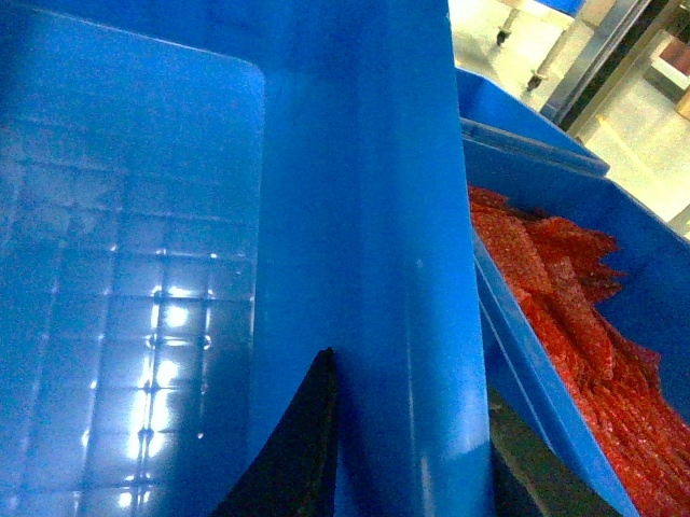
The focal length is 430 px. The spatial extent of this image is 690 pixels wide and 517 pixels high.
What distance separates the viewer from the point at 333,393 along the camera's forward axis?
81 millimetres

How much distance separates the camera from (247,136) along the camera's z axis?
0.784 feet

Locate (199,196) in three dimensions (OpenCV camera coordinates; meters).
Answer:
(-0.081, -0.037, 0.226)

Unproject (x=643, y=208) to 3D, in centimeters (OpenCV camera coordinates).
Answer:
(38.3, -7.7, 56.8)

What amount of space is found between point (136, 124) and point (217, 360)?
5.14 inches

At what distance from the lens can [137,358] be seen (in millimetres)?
196

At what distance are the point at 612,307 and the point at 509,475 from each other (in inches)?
22.50

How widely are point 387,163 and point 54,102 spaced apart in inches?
8.28

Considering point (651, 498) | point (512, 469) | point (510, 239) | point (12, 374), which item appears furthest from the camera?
point (510, 239)

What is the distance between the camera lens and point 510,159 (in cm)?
58.3

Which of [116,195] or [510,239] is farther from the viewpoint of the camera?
[510,239]

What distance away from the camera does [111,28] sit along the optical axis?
0.736 ft

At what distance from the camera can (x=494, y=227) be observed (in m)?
0.510

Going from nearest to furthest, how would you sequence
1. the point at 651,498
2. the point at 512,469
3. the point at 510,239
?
the point at 512,469 < the point at 651,498 < the point at 510,239

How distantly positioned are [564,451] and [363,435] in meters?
0.171

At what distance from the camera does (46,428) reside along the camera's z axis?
0.177 m

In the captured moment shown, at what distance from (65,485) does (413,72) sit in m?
0.200

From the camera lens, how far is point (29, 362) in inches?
7.16

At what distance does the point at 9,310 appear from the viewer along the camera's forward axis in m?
0.184

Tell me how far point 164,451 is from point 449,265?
0.171 metres

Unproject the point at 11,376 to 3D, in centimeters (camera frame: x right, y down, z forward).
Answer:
(-14.3, 4.6, 17.9)

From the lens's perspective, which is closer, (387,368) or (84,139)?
(387,368)

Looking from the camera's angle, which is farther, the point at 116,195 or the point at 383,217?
the point at 116,195
